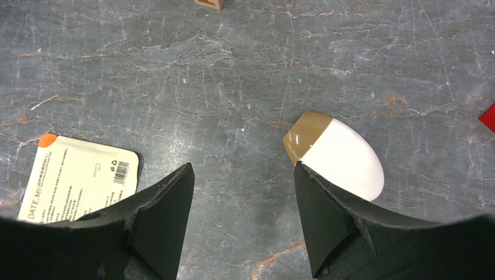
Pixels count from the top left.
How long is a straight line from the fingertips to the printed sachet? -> 205 mm
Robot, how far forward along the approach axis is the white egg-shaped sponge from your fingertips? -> 47 mm
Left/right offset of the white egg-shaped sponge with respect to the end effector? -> 89 mm to the right
